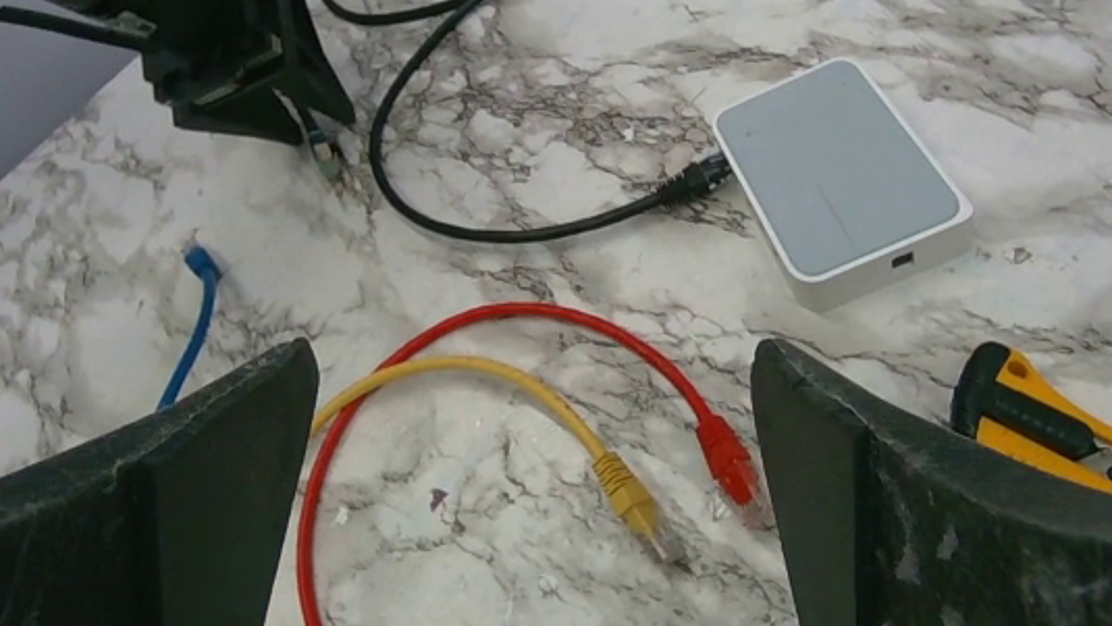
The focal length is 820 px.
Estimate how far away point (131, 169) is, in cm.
56.9
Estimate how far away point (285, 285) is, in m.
0.441
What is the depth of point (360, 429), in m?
0.367
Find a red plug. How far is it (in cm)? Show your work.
Pixel: (732, 466)
Edges: (707, 418), (762, 527)
Apparent span = √((762 - 707)² + (527 - 418)²) = 122 px
Physical span ≈ 4.2 cm
Distance = focal length · physical span / apparent span = 820 · 4.2 / 122 = 28.2 cm
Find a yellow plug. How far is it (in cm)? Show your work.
Pixel: (634, 506)
Edges: (596, 459), (683, 561)
Apparent span = √((683 - 596)² + (561 - 459)²) = 134 px
Physical span ≈ 4.5 cm
Distance = focal length · physical span / apparent span = 820 · 4.5 / 134 = 27.5 cm
